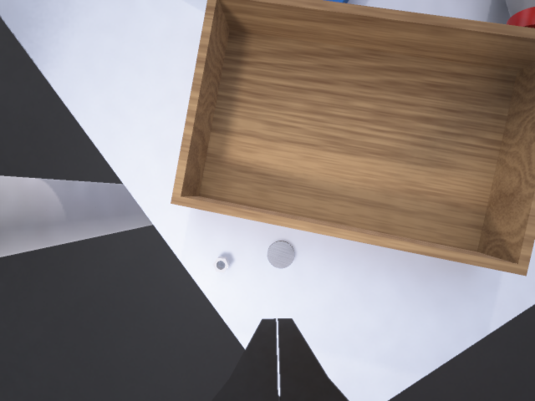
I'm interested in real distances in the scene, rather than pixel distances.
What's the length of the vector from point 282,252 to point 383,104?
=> 15.8 centimeters
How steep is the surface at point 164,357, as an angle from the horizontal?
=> 0°
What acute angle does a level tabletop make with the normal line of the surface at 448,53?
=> 0°
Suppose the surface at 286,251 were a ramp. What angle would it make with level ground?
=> 0°
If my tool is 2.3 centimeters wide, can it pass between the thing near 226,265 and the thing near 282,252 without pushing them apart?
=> yes
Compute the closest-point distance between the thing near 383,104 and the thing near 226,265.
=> 4.4 centimeters
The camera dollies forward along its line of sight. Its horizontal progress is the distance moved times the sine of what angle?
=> 5°
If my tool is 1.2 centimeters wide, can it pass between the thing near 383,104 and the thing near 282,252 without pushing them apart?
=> yes
